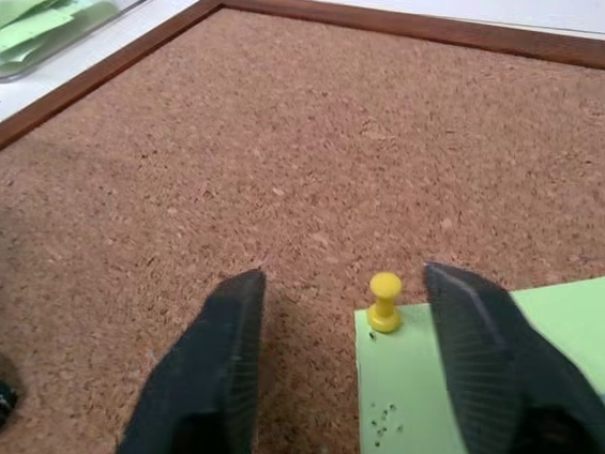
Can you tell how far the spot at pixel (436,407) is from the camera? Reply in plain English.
The z-distance from the camera to the spot at pixel (436,407) is 8.6cm.

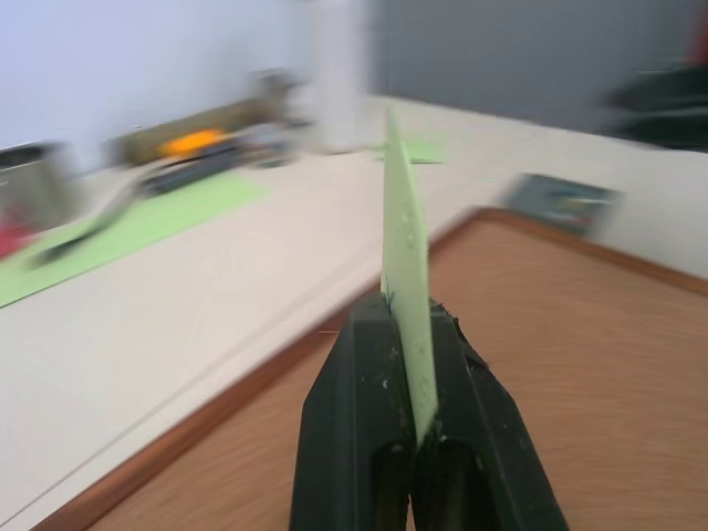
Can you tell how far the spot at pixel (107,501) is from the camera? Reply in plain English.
The z-distance from the camera to the spot at pixel (107,501) is 20.4cm.

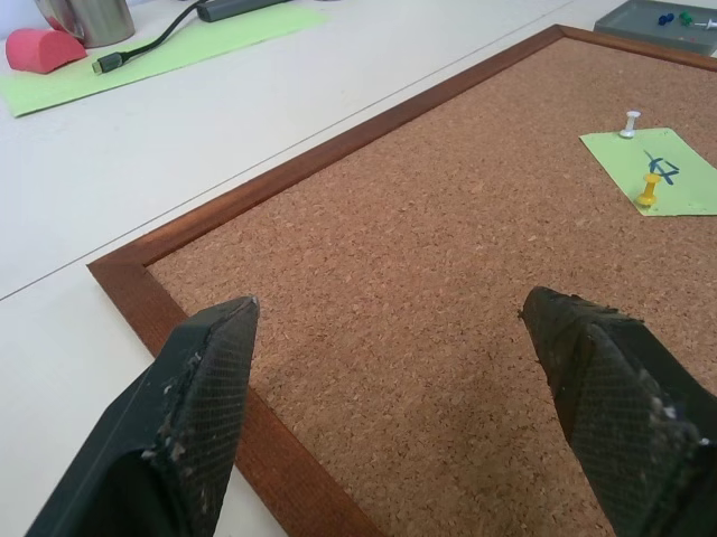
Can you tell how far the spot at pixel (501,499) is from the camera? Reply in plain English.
The z-distance from the camera to the spot at pixel (501,499) is 11.7cm.

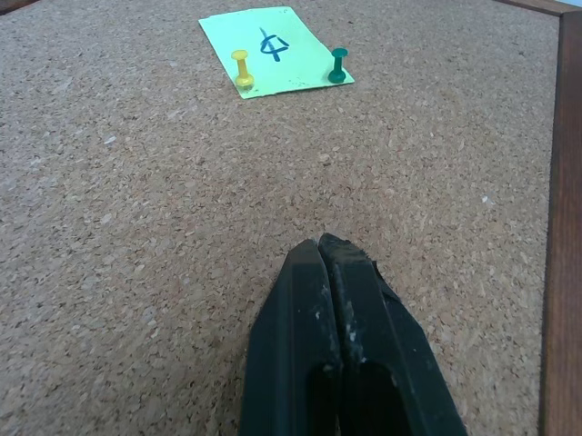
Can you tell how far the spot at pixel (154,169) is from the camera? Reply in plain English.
The z-distance from the camera to the spot at pixel (154,169) is 12.2cm.

